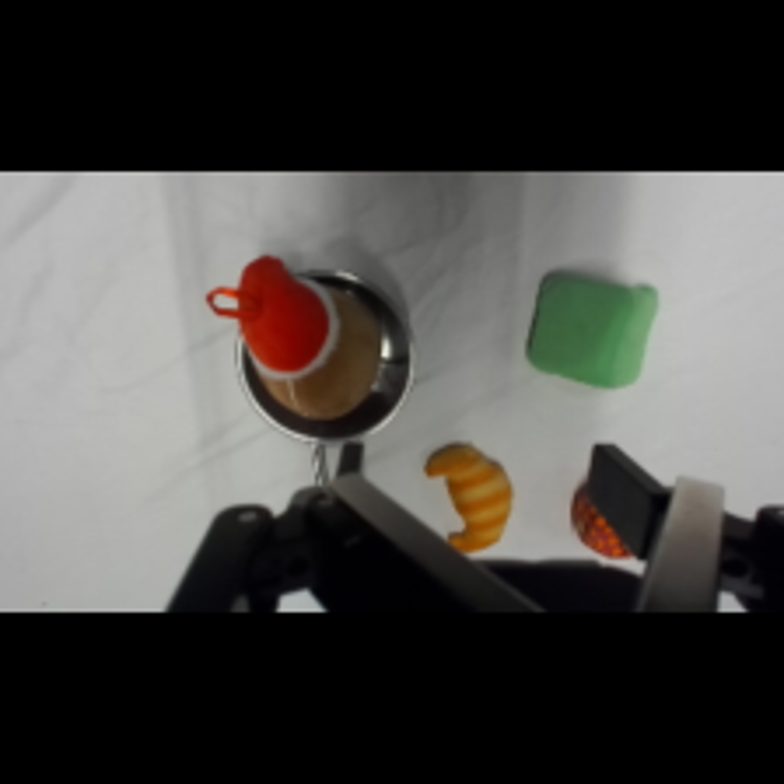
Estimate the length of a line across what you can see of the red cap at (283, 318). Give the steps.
Real span ~ 6.7 cm
Opposite edges: (245, 273), (320, 361)
Span in pixels = sqrt((320 - 245)**2 + (361 - 273)**2) = 116 px
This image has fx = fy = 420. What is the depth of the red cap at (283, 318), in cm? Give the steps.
Depth = focal length * real span / span in pixels = 420 * 6.7 / 116 = 24.3 cm
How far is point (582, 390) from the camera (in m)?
0.38
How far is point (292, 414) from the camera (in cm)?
33.4
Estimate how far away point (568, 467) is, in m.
0.40
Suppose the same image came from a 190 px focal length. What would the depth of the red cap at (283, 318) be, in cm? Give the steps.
Depth = focal length * real span / span in pixels = 190 * 6.7 / 116 = 11.0 cm
